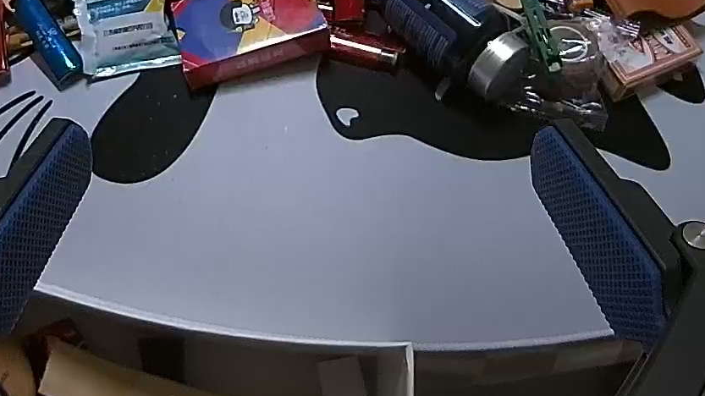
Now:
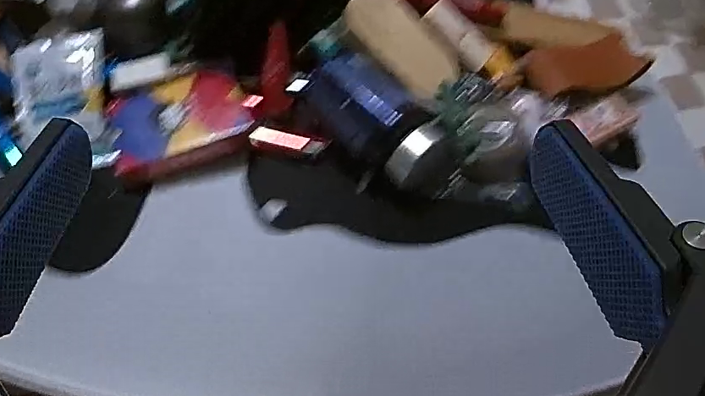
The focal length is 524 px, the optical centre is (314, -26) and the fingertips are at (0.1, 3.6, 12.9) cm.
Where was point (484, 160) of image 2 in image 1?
[563, 73]
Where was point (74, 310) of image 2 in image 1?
[129, 222]
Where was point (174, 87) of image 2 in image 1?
out of view
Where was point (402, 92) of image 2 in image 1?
out of view
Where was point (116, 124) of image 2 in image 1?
[179, 26]
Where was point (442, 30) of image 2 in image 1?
out of view
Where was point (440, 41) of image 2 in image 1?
out of view
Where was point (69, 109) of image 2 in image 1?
[128, 9]
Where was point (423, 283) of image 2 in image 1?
[501, 201]
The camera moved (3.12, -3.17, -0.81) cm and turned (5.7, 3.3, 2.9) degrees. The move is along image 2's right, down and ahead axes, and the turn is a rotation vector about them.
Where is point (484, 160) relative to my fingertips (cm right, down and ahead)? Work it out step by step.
Match in image 1: (563, 73)
Lens distortion: too large to triangulate
Depth by eye ~ 28.2 cm
Right of the camera ~ 10.0 cm
Down from the camera ~ 10.9 cm
From the fingertips = (right, down, depth) - fingertips = (10.0, 10.9, 28.2) - (0.1, 3.6, 12.9) = (9.9, 7.3, 15.3) cm
Between the fingers? no
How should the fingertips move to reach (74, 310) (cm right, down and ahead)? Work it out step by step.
Match in image 1: (129, 222)
Lens distortion: too large to triangulate
Depth by eye ~ 22.5 cm
Right of the camera ~ -13.4 cm
Down from the camera ~ 18.8 cm
From the fingertips = (right, down, depth) - fingertips = (-13.4, 18.8, 22.5) - (0.1, 3.6, 12.9) = (-13.5, 15.2, 9.6) cm
Between the fingers? no
